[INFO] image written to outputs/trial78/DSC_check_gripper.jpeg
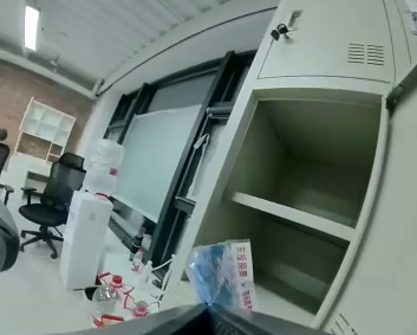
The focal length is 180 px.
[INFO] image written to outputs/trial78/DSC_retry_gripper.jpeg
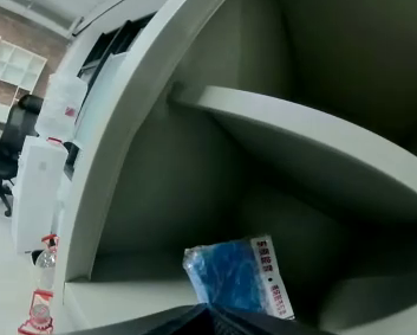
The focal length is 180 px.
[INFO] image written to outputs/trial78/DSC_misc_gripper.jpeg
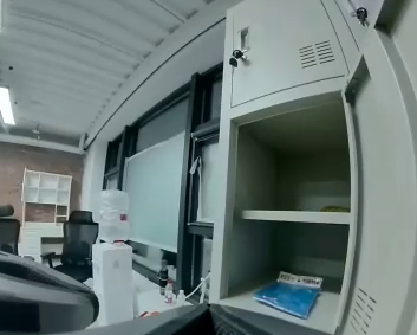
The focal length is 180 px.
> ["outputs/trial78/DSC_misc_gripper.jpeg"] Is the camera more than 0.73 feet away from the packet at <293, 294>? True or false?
True
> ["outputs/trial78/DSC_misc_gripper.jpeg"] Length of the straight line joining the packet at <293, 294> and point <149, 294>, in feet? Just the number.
5.3
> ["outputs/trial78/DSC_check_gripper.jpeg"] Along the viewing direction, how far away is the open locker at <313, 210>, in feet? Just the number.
1.9
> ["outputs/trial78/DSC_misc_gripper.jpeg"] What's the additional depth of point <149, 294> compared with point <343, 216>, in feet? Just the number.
3.7
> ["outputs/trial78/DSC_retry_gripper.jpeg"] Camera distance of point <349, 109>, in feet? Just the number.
1.3
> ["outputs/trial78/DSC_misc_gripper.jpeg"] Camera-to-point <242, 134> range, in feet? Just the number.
1.6
